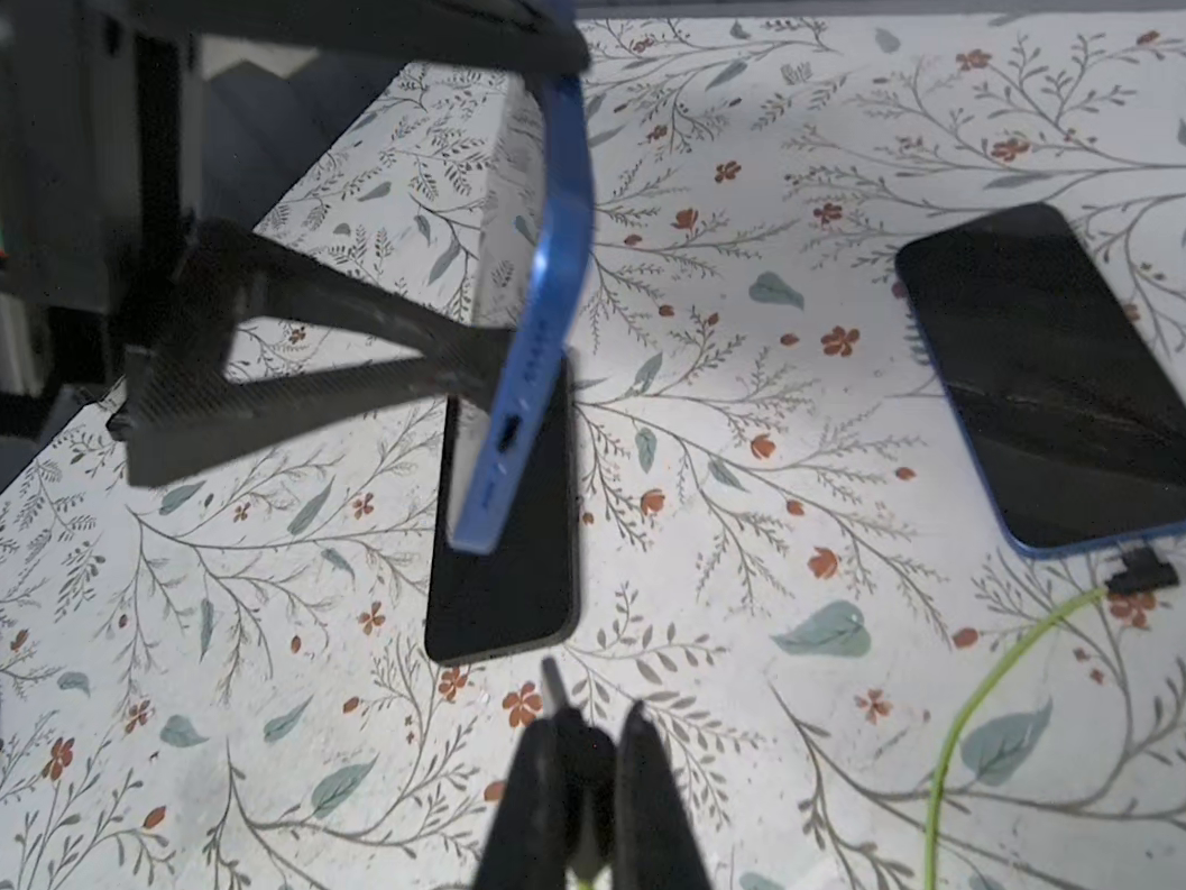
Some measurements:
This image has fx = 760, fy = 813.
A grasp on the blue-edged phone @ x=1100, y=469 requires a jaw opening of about 7.2 centimeters.
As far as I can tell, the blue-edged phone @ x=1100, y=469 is 26.3 centimeters from the camera.
